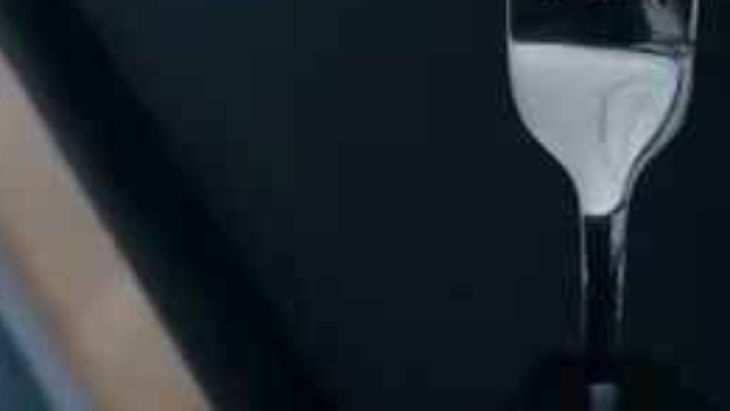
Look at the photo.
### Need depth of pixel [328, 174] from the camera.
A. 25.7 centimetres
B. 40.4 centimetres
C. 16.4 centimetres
A

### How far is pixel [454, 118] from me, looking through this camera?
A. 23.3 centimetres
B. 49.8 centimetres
A

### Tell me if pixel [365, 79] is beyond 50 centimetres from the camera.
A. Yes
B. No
B

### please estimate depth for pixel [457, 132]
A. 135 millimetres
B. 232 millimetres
B

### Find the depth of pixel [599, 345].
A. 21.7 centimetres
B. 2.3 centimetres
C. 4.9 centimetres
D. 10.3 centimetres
D

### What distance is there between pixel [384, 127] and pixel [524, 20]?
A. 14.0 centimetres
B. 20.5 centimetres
A

